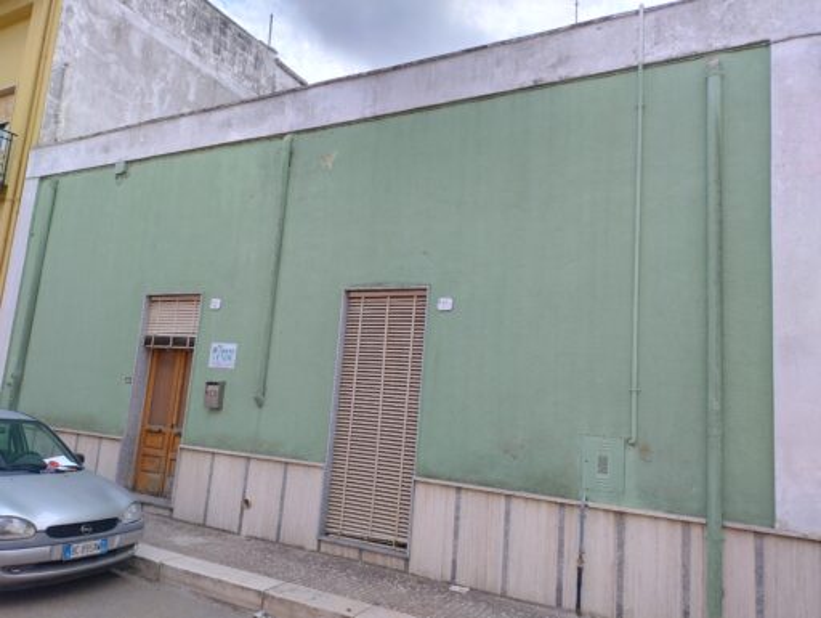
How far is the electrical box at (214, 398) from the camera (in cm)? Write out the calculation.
Edge pixels: (215, 381), (215, 411)
Actual size ≈ 35.4 cm
Apparent size = 411 - 381 = 30 px
Focal length ≈ 590 px
Depth = focal length × actual size / apparent size = 590 × 35.4 / 30 = 696.2 cm
